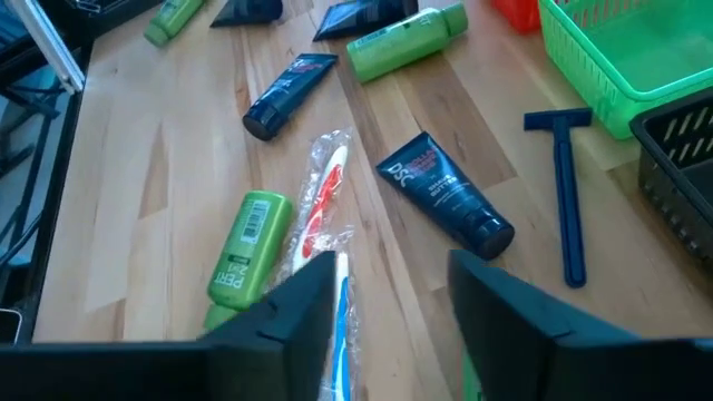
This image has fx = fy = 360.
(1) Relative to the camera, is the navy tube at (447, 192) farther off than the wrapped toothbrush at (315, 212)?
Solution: Nope.
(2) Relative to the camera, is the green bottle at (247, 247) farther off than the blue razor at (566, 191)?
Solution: Yep.
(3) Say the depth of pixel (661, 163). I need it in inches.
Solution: About 6.1 inches.
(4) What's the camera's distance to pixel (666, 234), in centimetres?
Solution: About 18.5 centimetres from the camera.
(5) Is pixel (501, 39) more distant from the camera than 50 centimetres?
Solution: Nope.
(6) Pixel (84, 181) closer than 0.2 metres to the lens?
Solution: Nope.
